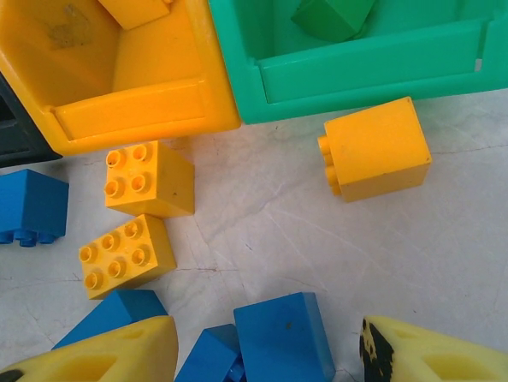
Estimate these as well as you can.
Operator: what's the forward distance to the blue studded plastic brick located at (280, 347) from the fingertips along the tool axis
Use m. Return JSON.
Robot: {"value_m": 0.03}
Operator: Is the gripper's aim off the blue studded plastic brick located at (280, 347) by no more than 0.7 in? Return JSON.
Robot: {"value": false}
